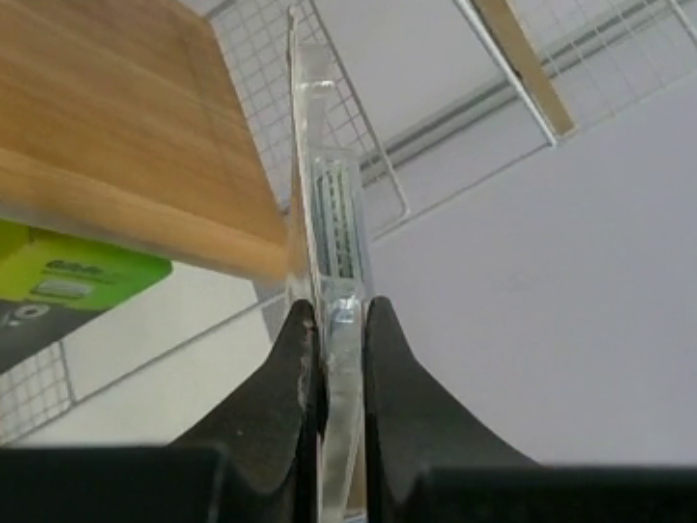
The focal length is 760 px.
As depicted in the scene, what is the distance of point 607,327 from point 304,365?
0.746 meters

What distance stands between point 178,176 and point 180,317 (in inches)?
16.92

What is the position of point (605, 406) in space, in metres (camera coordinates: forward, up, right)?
(0.784, -0.148, 0.264)

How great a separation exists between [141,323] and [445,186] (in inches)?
15.61

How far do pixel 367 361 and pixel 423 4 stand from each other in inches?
26.25

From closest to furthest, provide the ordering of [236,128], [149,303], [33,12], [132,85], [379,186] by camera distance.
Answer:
[33,12]
[132,85]
[236,128]
[149,303]
[379,186]

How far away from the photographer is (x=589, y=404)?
2.592 ft

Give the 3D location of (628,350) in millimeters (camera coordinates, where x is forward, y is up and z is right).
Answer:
(783, -91, 289)

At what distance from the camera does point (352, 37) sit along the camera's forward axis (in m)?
0.722

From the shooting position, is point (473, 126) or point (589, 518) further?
point (473, 126)

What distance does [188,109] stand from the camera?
388 mm

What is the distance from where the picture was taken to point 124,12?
0.381 metres

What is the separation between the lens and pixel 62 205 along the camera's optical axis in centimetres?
26.9

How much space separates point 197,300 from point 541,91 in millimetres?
549

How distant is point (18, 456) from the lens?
1.39 inches

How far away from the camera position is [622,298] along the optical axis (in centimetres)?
79.4

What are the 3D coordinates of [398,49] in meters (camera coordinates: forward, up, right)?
(0.768, 0.219, 0.052)

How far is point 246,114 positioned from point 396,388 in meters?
0.388

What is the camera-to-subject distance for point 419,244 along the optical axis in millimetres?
904

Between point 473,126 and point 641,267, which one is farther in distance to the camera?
point 473,126

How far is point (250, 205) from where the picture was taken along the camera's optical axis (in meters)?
0.394

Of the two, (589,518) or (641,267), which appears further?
(641,267)

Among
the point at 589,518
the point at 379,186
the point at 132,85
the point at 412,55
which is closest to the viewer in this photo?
the point at 589,518
